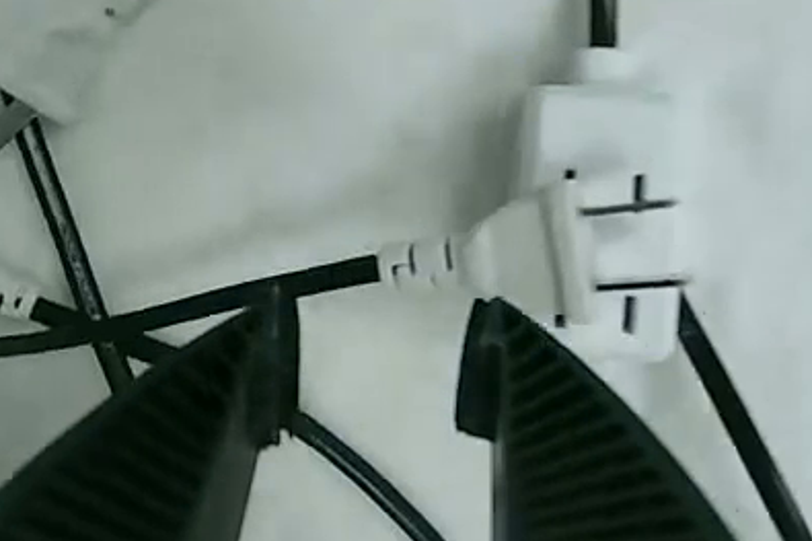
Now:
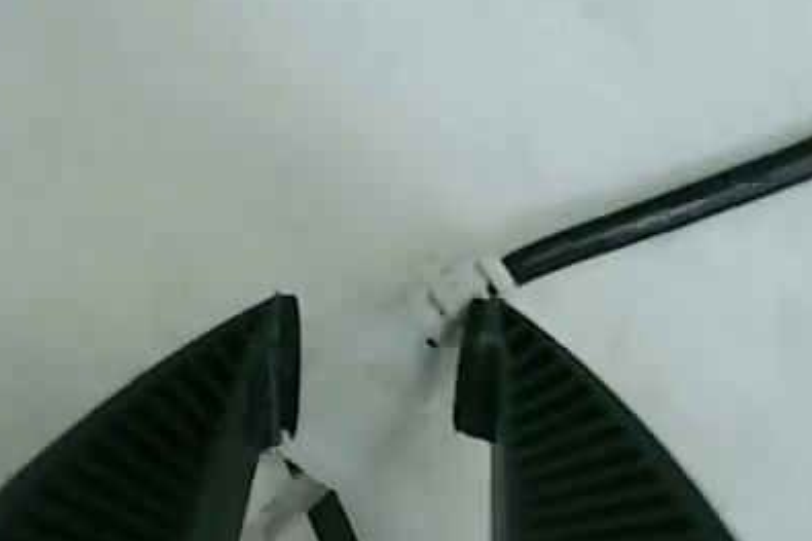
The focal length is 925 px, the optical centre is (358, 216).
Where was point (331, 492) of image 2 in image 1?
[31, 113]
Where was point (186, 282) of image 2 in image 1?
out of view
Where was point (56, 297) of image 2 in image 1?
out of view
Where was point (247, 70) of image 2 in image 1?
out of view
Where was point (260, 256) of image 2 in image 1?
out of view
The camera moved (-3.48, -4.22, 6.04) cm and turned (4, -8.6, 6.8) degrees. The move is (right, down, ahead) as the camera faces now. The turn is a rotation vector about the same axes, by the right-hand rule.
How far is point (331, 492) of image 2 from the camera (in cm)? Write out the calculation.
Same point in image 1: (31, 113)
Lens distortion: small
Without the rotation = (31, 113) rotated by (-4, 8.6, -6.8) degrees = (176, 210)
Disparity in y = 210 - 492 = -282 px
Pixels from centre = 210 - 216 = -6 px
Depth = (focal length * move down - pixels from centre * move ahead) / disparity = (925 * (-4.22) - (-6) * 6.04) / (-282) = (-3903.5 - (-36.24)) / (-282) = -3867.26 / (-282) = 13.7 cm
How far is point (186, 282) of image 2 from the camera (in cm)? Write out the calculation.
Same point in image 1: out of view, so can't triangulate
Depth by eye: about 14.0 cm
